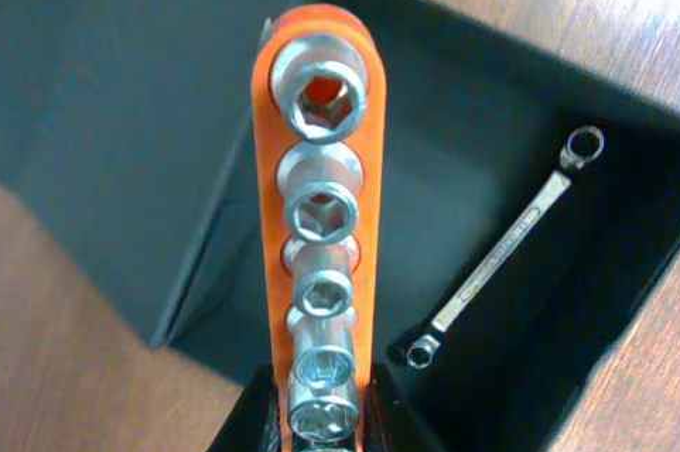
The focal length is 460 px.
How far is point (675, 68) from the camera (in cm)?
24.0
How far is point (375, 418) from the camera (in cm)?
7.0
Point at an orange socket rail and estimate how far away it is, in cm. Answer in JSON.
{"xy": [273, 144], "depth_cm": 6.6}
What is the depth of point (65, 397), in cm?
33.6
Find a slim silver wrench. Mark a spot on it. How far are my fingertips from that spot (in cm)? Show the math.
Where the fingertips would meet: pixel (321, 387), depth ≈ 9.5 cm
Slim silver wrench: pixel (584, 144), depth ≈ 24.7 cm
Ahead = object depth − fingertip depth = 24.7 − 9.5 = 15.2 cm
Right of the fingertips ≈ 14.1 cm
Down from the fingertips ≈ -7.7 cm
Total distance = √(ahead² + right² + down²) = √(15.2² + 14.1² + (-7.7)²) = 22.1 cm
